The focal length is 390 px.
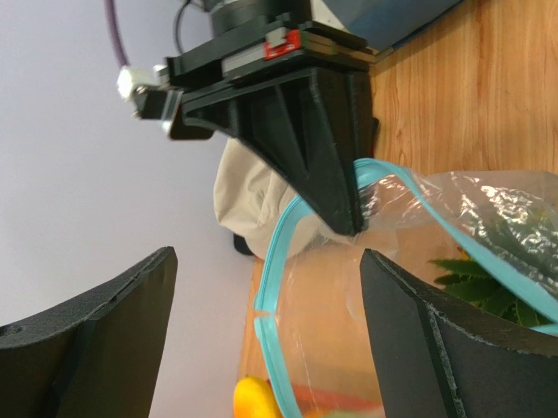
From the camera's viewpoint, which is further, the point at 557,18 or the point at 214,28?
the point at 557,18

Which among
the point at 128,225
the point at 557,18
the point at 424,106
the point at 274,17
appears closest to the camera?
the point at 274,17

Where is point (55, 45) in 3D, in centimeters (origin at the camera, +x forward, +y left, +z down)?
(61.1, 35.4, -26.0)

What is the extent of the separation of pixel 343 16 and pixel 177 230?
424 mm

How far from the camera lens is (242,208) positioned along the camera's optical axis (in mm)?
618

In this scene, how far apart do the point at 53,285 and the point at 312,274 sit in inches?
14.98

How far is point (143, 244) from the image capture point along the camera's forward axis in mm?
643

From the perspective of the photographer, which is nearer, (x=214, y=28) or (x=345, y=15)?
(x=214, y=28)

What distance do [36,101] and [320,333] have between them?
0.545m

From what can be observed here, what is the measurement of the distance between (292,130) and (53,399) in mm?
157

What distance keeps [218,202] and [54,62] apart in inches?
13.40

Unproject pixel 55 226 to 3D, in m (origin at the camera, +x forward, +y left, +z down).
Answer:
(0.572, 0.331, 0.026)

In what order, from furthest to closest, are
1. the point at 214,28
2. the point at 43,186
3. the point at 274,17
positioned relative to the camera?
the point at 43,186
the point at 214,28
the point at 274,17

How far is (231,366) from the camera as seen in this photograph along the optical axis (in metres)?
0.700

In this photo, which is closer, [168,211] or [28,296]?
[28,296]

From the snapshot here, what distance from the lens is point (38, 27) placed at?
0.600 metres

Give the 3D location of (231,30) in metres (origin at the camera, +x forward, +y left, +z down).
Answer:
(0.186, 0.023, -0.085)

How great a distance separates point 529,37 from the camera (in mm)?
413

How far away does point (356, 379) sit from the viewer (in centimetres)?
48.1

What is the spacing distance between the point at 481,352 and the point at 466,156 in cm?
41.9

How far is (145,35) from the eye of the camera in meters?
0.705

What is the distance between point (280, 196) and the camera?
570mm

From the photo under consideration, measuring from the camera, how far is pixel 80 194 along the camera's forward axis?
1.965ft
